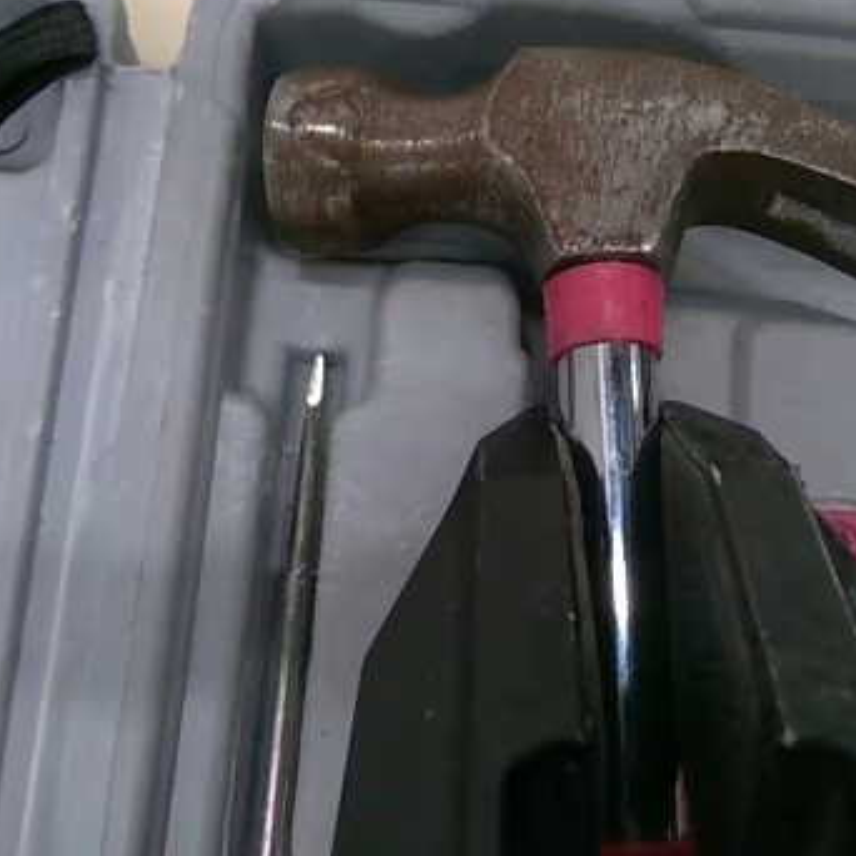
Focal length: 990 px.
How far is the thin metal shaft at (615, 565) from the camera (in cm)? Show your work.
Actual span ≈ 4.4 cm
Opposite edges: (604, 343), (629, 838)
Span in the image = √((629 − 604)² + (838 − 343)²) = 496 px
Distance = focal length × actual span / span in the image = 990 × 4.4 / 496 = 8.8 cm
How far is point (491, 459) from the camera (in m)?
0.088
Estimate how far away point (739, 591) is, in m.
0.067
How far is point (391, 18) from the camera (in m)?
0.113
